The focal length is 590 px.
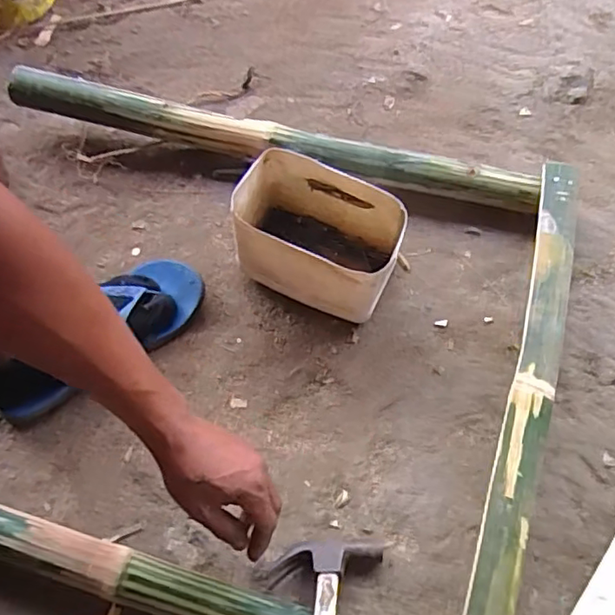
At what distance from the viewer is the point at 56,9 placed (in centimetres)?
101.5

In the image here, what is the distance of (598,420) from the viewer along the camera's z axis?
0.63 meters

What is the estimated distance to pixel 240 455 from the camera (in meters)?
0.50

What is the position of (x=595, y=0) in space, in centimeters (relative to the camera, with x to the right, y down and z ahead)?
(46.1, -49.1, 92.9)

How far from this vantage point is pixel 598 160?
80.1cm

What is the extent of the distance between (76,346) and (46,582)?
35.5 cm

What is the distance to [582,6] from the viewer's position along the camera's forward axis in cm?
92.4

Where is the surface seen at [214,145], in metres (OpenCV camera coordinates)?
(-0.122, -0.215, 0.779)

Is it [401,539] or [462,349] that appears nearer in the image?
[401,539]

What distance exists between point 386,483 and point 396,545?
6.1 cm

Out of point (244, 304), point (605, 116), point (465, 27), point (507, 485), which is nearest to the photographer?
point (507, 485)

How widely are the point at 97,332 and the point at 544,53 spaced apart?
78.8cm

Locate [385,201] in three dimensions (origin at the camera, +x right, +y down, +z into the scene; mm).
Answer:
(85, -116, 635)

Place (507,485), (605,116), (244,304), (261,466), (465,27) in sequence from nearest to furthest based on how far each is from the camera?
(261,466) < (507,485) < (244,304) < (605,116) < (465,27)

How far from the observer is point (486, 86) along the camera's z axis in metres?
0.85

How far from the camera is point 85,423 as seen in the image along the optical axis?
2.218ft

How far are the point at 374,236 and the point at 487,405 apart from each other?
237 mm

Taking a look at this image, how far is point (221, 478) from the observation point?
48.0 cm

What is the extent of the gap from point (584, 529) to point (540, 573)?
0.207 ft

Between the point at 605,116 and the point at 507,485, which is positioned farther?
the point at 605,116

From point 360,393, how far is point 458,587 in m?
0.22

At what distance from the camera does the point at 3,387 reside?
25.58 inches
